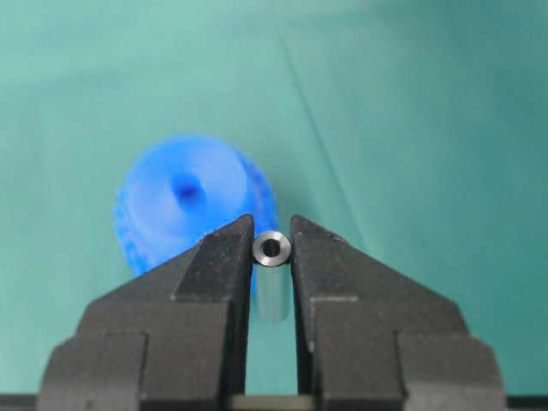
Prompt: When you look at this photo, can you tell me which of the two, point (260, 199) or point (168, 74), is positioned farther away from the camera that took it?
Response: Point (168, 74)

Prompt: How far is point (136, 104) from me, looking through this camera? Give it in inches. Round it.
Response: 14in

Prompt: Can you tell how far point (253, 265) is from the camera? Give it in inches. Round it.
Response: 6in

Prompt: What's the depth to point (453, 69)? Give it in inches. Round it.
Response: 14in

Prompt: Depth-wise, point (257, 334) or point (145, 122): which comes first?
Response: Point (257, 334)

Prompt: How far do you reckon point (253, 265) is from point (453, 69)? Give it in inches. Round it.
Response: 10in

